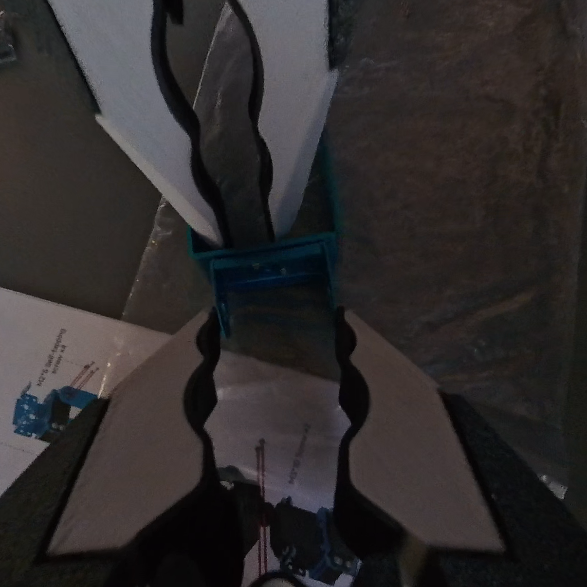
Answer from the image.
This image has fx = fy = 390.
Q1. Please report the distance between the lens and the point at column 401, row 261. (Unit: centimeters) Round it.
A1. 17 cm

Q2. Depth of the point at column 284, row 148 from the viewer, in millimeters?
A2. 128 mm

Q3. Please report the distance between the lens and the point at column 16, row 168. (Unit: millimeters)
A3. 196 mm

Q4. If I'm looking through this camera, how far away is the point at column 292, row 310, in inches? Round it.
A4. 6 in

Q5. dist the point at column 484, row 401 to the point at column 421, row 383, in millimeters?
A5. 66 mm

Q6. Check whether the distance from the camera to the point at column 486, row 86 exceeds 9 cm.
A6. yes

